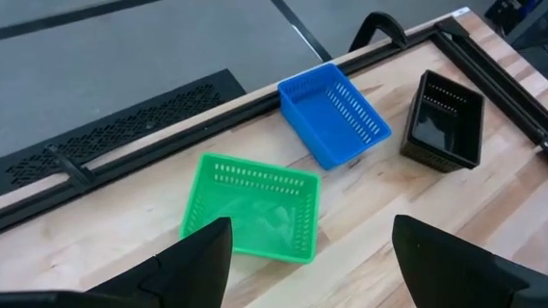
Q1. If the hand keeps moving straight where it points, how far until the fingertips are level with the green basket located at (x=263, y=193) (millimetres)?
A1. Close to 313mm.

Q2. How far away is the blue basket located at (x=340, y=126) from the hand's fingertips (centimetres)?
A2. The gap is 43.6cm.

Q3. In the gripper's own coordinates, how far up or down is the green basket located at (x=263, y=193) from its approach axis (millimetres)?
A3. You'd move 120mm down.

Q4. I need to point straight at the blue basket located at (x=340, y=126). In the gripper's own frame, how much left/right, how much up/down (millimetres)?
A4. The gripper should go 82mm right and 45mm down.

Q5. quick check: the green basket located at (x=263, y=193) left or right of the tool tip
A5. Hmm, left.

